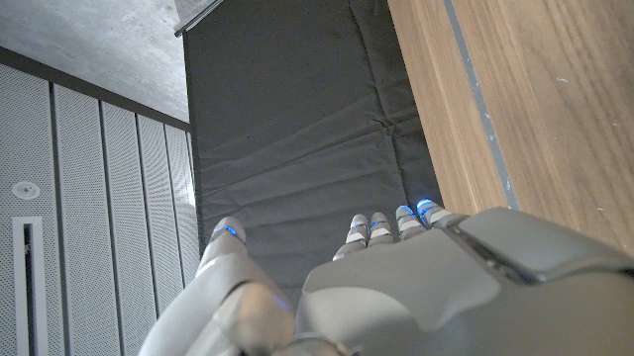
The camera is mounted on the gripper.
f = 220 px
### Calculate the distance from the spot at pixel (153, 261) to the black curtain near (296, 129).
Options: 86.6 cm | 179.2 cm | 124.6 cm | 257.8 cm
124.6 cm

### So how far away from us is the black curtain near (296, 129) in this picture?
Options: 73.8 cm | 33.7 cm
73.8 cm

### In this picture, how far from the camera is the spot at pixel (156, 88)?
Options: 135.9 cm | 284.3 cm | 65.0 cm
135.9 cm

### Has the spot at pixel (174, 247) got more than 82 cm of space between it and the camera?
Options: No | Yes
Yes

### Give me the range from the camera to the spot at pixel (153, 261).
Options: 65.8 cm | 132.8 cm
132.8 cm

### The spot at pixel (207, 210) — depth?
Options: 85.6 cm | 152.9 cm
85.6 cm

